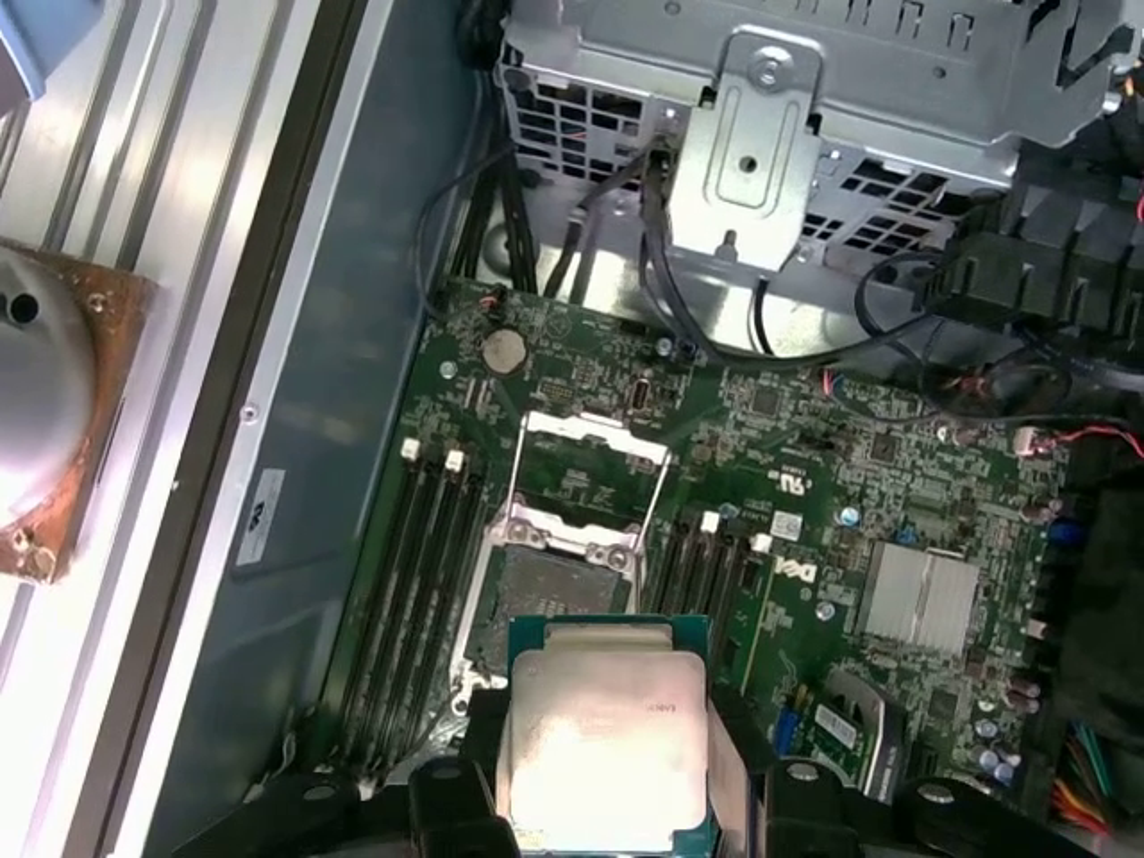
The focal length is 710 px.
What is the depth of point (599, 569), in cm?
31.8
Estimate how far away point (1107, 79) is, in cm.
19.5
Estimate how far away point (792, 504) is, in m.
0.324
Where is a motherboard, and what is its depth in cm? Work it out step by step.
Location: (578, 465)
Opposite edges: (375, 513), (1024, 677)
Size in the image = sqrt((1024 - 375)^2 + (677 - 513)^2) = 669 px
Physical size: about 30.3 cm
Depth = focal length * physical size / size in the image = 710 * 30.3 / 669 = 32.2 cm
